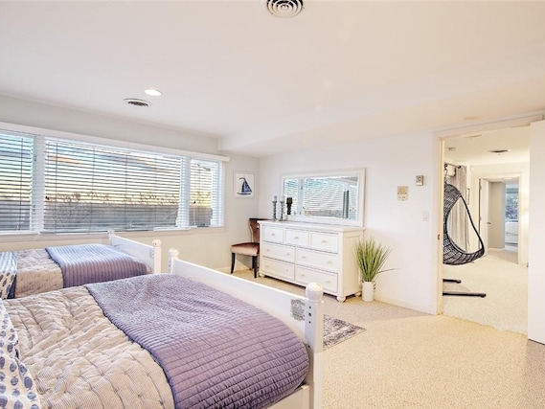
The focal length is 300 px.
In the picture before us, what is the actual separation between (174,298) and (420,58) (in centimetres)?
227

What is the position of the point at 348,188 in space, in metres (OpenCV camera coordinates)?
(1.05, -0.22, 4.14)

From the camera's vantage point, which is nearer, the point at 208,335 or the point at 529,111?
the point at 208,335

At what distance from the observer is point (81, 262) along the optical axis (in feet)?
8.26

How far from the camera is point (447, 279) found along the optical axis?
4.73 metres

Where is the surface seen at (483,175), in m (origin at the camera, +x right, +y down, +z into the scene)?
(4.89, -0.67, 6.84)

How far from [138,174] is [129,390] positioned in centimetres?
365

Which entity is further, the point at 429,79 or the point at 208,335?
the point at 429,79

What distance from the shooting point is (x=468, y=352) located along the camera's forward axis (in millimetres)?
2401

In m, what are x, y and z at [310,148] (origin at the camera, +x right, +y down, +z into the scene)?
(0.60, -0.86, 4.63)

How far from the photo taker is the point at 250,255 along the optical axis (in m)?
4.85

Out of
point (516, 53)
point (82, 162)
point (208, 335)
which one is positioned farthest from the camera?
point (82, 162)

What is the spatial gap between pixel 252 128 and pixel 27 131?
8.18 ft

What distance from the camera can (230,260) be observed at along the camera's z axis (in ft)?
16.8

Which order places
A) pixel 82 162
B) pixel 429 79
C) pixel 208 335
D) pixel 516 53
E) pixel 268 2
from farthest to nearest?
pixel 82 162 → pixel 429 79 → pixel 516 53 → pixel 268 2 → pixel 208 335

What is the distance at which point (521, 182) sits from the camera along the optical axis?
617 cm

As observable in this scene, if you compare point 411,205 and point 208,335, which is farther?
point 411,205

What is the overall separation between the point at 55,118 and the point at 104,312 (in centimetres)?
300

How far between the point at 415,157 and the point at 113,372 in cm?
347

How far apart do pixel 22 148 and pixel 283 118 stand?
2.86 meters

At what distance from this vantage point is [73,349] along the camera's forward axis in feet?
3.60

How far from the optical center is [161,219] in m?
4.32

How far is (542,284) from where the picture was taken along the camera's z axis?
2.52 m
